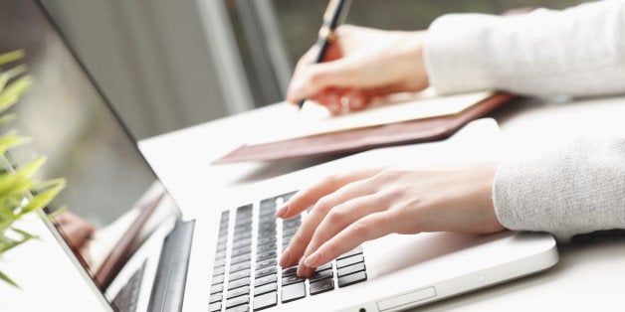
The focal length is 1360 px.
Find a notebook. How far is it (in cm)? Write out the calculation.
Location: (362, 126)
Edge pixels: (213, 162), (512, 96)
Size in pixels = √((512 - 213)² + (162 - 96)²) = 306 px
True size ≈ 25.3 cm
Distance = focal length · true size / size in pixels = 1360 · 25.3 / 306 = 112.4 cm
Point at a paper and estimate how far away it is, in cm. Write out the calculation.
Location: (364, 117)
Edge pixels: (255, 131), (492, 93)
Size in pixels = √((492 - 255)² + (131 - 93)²) = 240 px
True size ≈ 20.7 cm
Distance = focal length · true size / size in pixels = 1360 · 20.7 / 240 = 117.3 cm
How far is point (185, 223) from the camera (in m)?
1.042
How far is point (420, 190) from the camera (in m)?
0.862
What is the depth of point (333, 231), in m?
0.863
